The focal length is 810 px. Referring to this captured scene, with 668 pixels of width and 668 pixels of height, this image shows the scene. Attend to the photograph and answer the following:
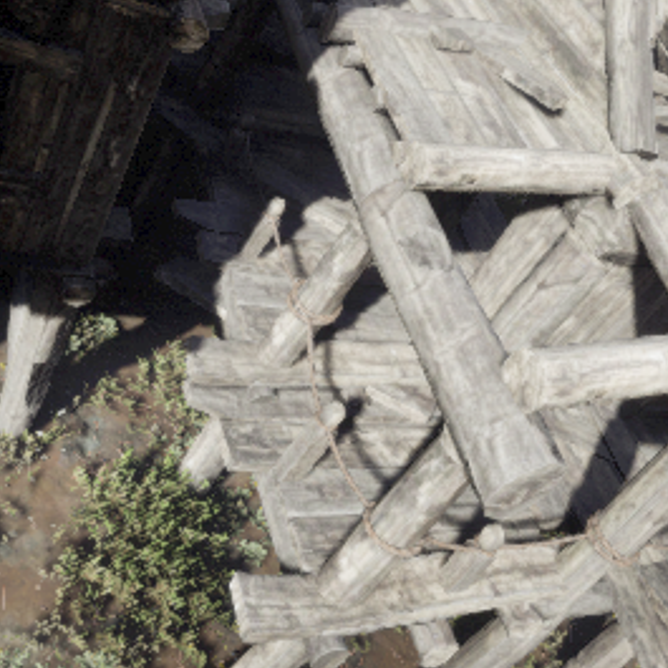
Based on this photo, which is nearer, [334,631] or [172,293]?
[334,631]

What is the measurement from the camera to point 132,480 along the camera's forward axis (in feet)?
31.2

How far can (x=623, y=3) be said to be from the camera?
7677 millimetres

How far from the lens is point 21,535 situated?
8583 millimetres

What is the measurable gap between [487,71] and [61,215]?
4531mm

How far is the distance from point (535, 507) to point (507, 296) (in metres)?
2.17

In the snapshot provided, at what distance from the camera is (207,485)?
359 inches

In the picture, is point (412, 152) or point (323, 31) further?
point (323, 31)

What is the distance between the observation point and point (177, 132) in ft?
32.9

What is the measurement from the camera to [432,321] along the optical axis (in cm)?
603

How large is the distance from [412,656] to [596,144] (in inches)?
243

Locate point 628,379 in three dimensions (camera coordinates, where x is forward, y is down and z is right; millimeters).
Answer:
(5568, 293, 2053)

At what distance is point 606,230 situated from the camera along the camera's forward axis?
765 cm

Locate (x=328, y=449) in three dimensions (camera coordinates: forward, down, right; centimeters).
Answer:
(789, 108, -3)

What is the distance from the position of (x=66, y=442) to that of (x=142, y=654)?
97.3 inches

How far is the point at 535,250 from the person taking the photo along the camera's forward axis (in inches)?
327

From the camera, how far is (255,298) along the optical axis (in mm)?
8708

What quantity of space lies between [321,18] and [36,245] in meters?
3.75

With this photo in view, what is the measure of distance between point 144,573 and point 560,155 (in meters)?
5.64

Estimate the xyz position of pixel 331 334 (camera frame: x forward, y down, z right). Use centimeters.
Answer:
(886, -4, -1)

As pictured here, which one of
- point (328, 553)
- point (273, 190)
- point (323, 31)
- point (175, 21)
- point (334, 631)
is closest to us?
point (175, 21)

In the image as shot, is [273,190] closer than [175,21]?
No

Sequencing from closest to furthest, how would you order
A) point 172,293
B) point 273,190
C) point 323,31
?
1. point 323,31
2. point 273,190
3. point 172,293
